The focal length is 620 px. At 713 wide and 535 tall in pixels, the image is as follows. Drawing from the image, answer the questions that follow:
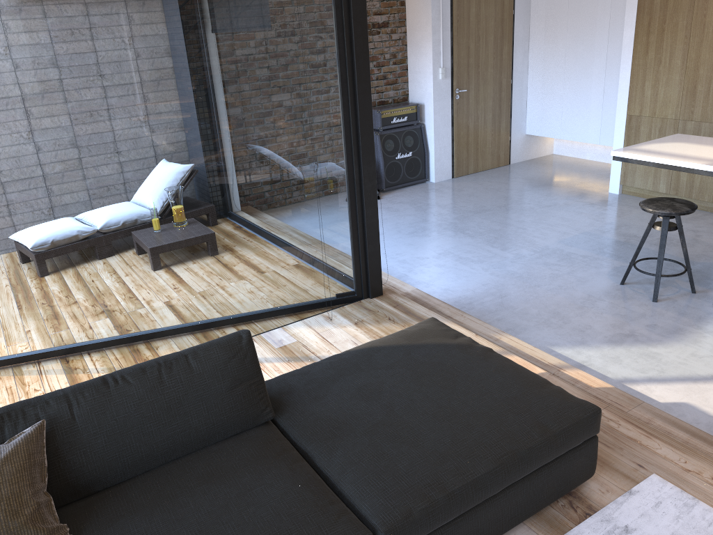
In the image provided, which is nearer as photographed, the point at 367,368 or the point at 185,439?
the point at 185,439

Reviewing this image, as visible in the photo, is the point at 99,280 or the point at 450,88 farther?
the point at 450,88

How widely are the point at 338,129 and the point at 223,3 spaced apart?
3.03 ft

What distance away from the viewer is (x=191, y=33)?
3285mm

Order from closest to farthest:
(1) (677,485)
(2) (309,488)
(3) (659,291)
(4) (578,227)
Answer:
(2) (309,488), (1) (677,485), (3) (659,291), (4) (578,227)

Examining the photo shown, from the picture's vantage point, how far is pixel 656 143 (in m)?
4.60

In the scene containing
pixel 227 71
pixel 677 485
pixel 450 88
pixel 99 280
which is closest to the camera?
pixel 677 485

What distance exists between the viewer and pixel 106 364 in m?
3.60

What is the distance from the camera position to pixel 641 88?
19.8ft

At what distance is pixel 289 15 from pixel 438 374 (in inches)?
84.6

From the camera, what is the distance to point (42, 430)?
1887 millimetres

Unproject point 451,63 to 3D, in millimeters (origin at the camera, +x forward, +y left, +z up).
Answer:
(7151, -1101, 2469)

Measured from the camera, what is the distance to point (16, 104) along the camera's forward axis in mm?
3181

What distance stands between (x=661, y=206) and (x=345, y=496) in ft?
10.5

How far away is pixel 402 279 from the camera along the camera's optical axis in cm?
487

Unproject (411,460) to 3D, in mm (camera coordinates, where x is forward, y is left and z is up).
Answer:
(2043, -183, -608)

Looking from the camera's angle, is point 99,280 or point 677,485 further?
point 99,280

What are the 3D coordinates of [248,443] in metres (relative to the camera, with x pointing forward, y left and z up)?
(2.19, 0.38, -0.59)

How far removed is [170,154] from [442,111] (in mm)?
4510

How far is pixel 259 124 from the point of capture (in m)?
3.55

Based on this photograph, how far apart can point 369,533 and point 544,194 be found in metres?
5.62

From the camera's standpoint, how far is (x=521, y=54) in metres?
7.69

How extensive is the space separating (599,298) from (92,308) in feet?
10.9
